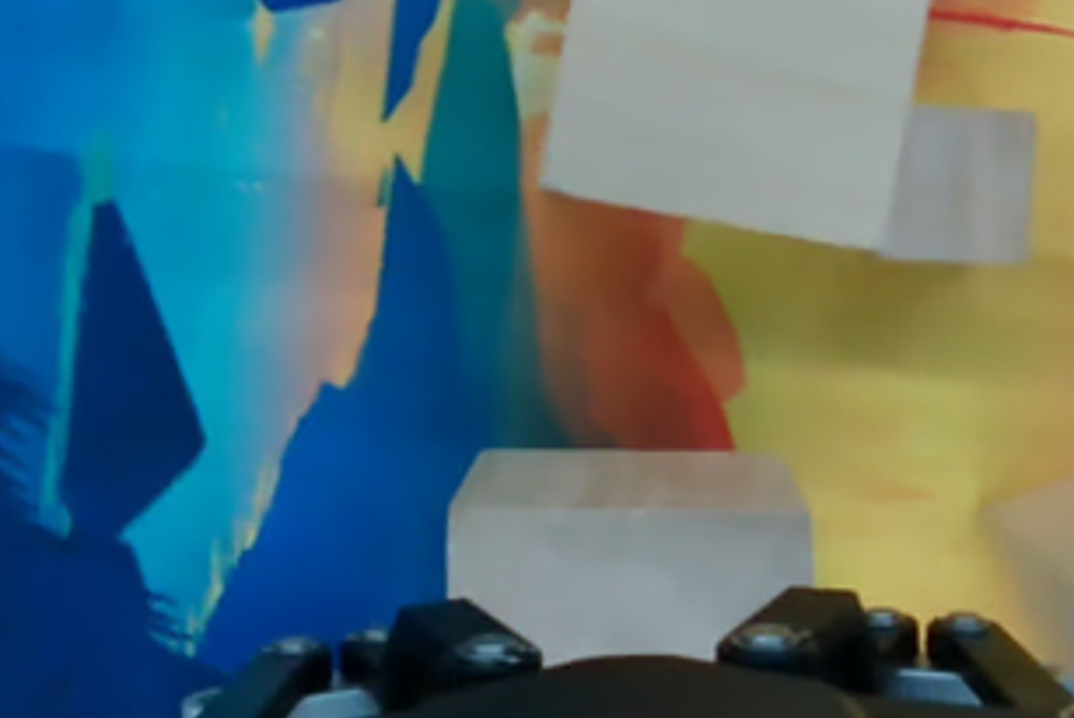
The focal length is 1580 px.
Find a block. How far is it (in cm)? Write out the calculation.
Location: (620, 548)
Edges: (449, 556), (809, 556)
Size in pixels = 809 - 449 = 360 px
Real size ~ 5.5 cm
Depth = focal length * real size / size in pixels = 1580 * 5.5 / 360 = 24.1 cm
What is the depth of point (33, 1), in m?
0.32
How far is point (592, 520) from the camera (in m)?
0.24
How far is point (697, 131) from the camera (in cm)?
27.1
